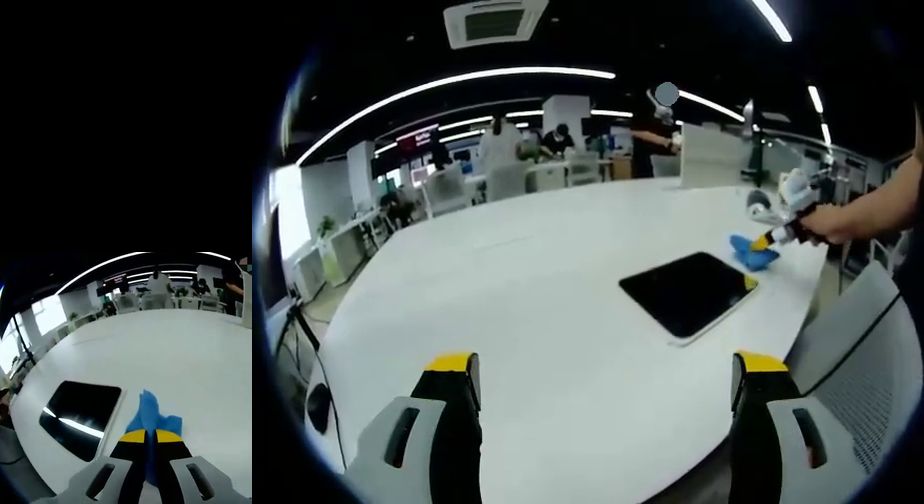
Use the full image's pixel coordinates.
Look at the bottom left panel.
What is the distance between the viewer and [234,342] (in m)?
0.244

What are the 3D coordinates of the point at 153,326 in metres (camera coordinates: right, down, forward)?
(0.118, -0.239, 0.466)

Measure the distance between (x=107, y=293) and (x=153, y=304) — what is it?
2.551 metres

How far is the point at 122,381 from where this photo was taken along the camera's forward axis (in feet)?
0.819

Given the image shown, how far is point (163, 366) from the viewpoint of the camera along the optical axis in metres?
0.245

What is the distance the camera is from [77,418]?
0.659ft

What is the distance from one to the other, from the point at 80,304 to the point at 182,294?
532.0 centimetres

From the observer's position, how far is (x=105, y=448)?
0.148 metres

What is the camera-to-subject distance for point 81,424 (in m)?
0.188

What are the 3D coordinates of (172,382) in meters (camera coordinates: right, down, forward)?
(0.091, 0.009, 0.205)

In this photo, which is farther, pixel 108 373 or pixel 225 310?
pixel 225 310

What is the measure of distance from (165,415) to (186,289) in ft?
11.393

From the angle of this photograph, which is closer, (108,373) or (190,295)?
(108,373)

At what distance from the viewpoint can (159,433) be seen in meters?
0.092

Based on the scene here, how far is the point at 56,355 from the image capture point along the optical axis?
609 millimetres

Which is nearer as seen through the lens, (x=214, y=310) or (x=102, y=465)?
(x=102, y=465)

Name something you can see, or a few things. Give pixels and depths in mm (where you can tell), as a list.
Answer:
- mirror [78, 417]
- blue cleaning cloth [152, 412]: 119 mm

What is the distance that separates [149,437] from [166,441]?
0.024 meters
